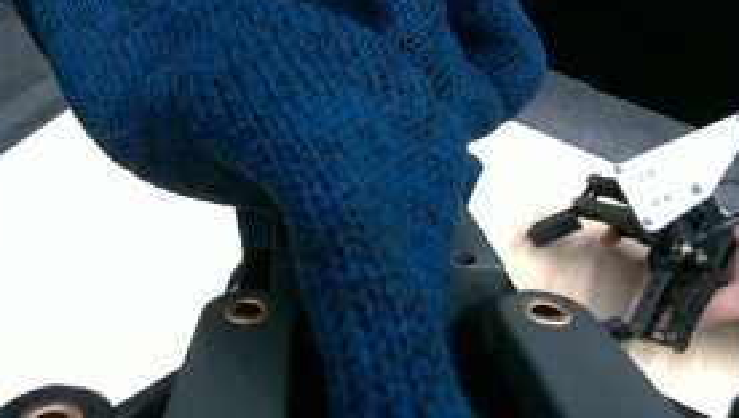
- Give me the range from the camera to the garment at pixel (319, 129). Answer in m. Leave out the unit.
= 0.073
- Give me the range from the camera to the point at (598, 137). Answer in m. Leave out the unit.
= 1.617
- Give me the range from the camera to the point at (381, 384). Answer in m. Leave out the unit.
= 0.063
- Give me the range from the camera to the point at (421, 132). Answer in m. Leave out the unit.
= 0.082
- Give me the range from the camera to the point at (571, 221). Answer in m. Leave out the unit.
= 0.478
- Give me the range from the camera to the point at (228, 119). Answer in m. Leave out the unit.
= 0.075
